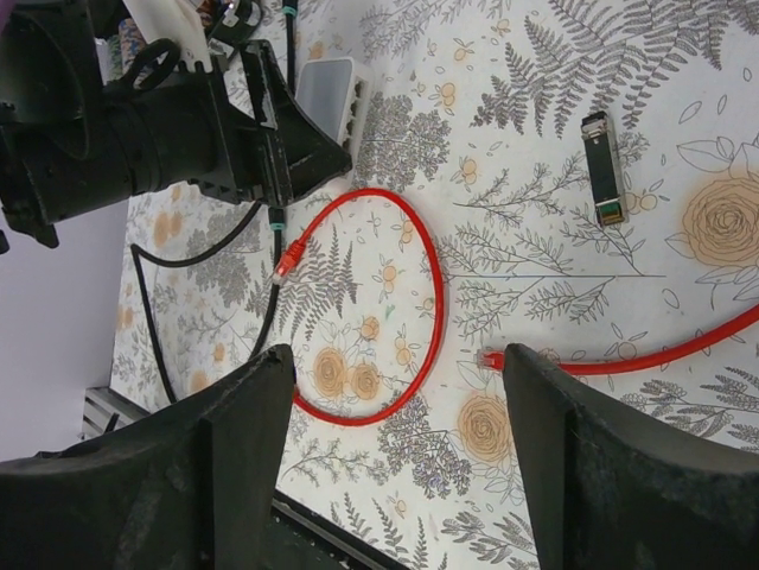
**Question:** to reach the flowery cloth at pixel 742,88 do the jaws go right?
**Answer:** yes

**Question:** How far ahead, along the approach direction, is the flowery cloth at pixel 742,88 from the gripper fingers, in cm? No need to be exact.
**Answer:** around 14 centimetres

